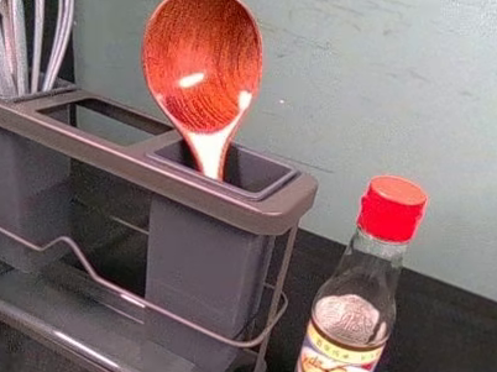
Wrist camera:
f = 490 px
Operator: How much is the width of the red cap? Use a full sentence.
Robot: To grasp the red cap, the gripper must open about 0.029 metres.
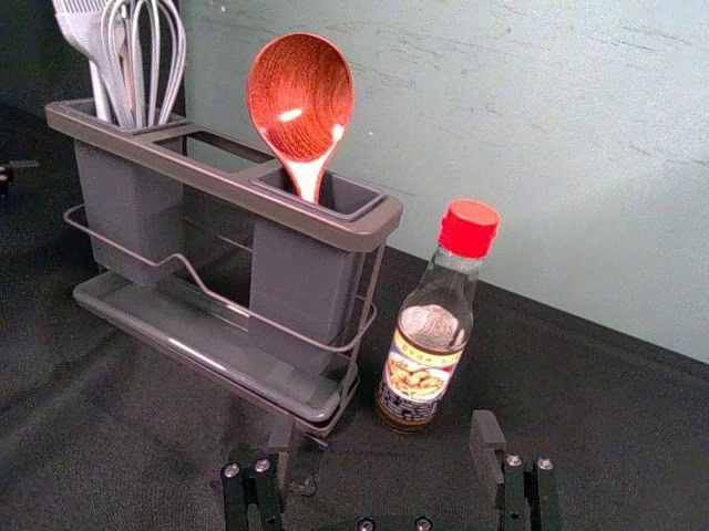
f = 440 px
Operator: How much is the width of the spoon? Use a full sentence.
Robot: To grasp the spoon, the gripper must open about 0.059 metres.
